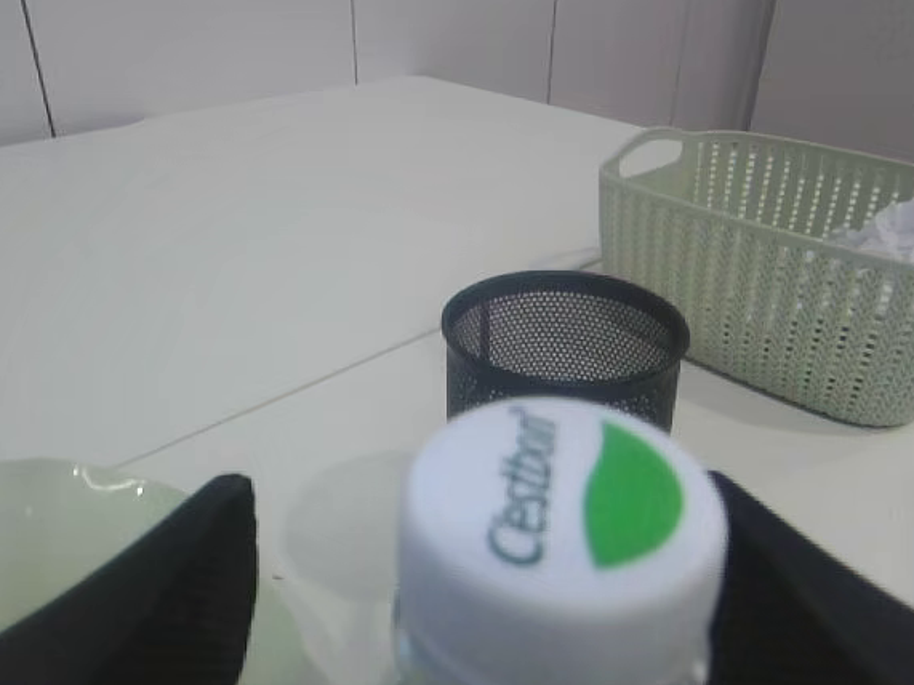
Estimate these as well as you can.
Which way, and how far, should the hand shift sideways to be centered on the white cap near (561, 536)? Right 0.3 inches.
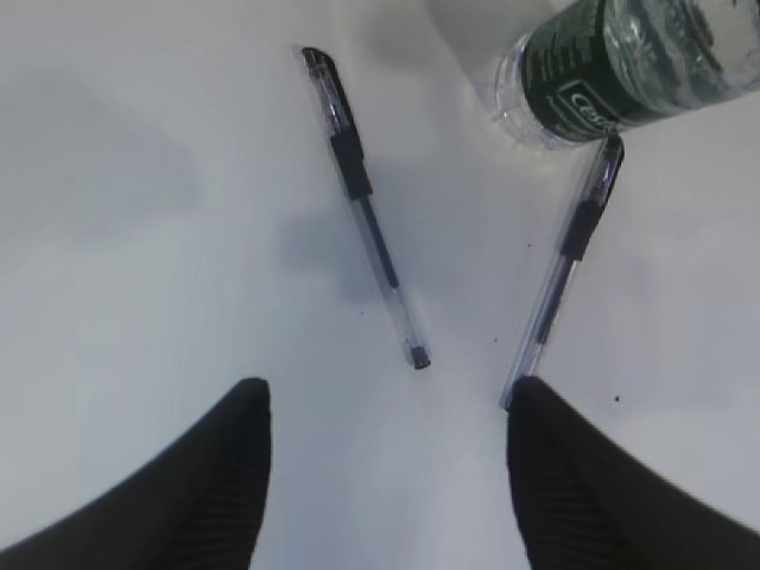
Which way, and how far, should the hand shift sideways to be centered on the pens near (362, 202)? Left 0.5 inches.
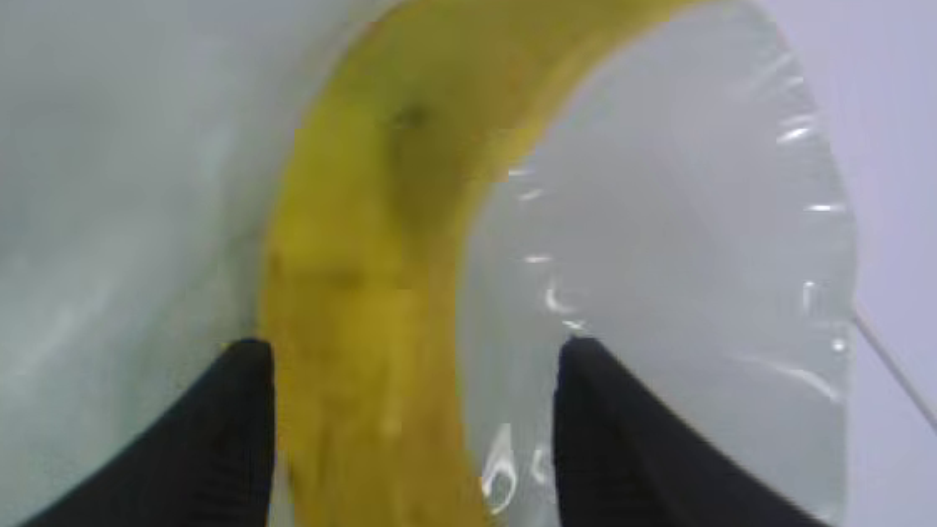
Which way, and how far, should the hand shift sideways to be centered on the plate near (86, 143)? Left 2.5 inches.
